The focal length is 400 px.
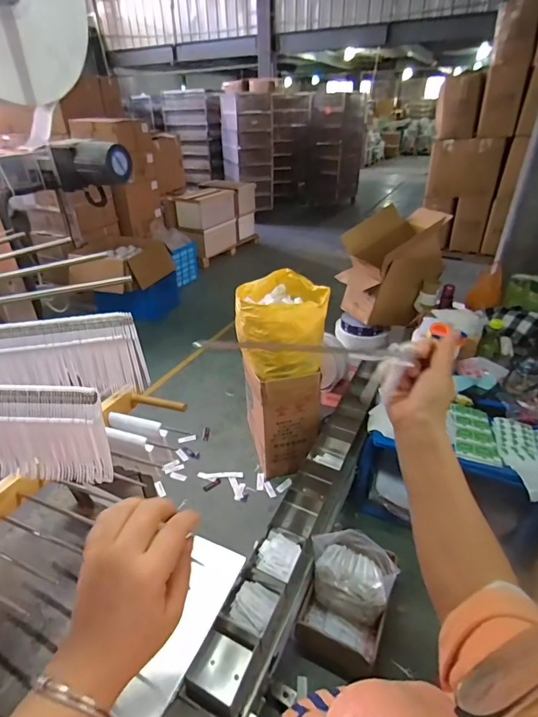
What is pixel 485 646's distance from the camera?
0.35 meters

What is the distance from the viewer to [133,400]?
0.57 metres

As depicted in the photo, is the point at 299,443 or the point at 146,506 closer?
the point at 146,506

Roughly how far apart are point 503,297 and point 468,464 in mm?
1146

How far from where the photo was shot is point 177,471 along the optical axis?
1866 millimetres

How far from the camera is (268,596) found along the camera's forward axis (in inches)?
43.34

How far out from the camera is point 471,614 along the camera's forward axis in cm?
36.4

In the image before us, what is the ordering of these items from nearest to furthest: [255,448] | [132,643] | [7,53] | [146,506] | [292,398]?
[132,643], [146,506], [7,53], [292,398], [255,448]

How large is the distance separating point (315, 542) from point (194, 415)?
1.10 metres

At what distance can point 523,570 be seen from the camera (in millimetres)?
1445

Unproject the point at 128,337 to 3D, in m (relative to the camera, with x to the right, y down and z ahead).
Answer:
(-0.124, -0.018, 0.348)

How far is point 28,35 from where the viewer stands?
30.57 inches

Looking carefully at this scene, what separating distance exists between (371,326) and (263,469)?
3.495 feet

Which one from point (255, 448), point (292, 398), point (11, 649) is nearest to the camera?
point (11, 649)

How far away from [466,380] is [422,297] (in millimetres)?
637

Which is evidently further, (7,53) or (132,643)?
(7,53)

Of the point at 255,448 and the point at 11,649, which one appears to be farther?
the point at 255,448

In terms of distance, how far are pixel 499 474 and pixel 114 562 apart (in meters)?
1.41

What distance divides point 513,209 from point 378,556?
2140mm

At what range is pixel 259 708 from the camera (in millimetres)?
1024

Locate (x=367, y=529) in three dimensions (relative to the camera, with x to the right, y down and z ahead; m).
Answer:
(0.413, 0.716, 1.662)

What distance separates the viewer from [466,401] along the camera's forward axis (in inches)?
64.11

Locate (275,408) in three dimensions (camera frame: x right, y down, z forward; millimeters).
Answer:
(27, 205, 1628)
